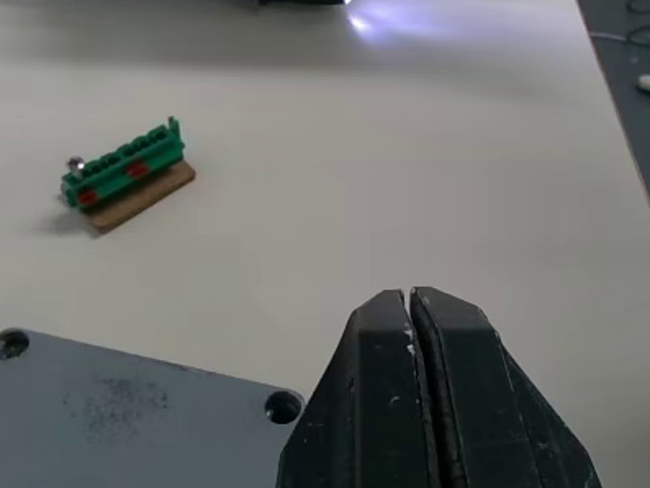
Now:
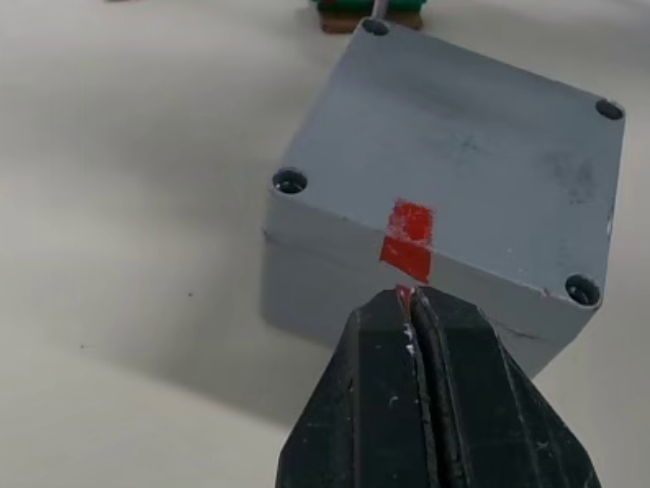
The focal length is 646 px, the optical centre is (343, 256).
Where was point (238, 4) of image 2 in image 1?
out of view
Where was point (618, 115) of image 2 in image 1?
hidden
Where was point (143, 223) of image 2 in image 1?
out of view
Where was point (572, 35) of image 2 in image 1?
[361, 145]
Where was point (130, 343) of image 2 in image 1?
out of view
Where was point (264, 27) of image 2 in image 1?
[8, 241]
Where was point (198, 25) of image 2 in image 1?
out of view
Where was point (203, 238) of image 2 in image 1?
out of view
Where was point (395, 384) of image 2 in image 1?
on the gripper
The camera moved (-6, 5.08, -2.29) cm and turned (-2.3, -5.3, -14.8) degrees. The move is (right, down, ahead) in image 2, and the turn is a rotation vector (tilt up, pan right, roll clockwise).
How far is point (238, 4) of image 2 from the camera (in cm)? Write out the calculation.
Same point in image 1: out of view, so can't triangulate
Depth ≈ 26.7 cm
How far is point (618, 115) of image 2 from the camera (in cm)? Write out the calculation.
Same point in image 1: hidden, so can't triangulate
Depth ≈ 18.1 cm
